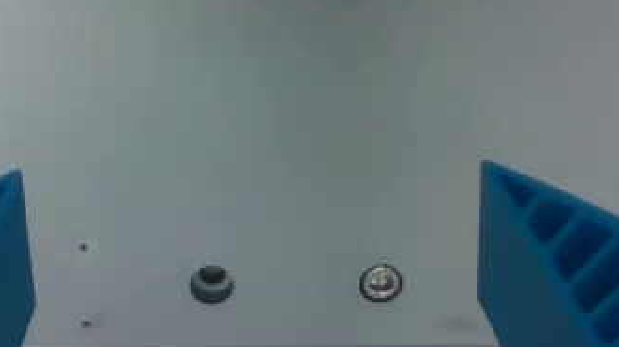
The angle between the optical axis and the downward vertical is 25 deg.
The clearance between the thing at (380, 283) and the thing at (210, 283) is 53 millimeters.
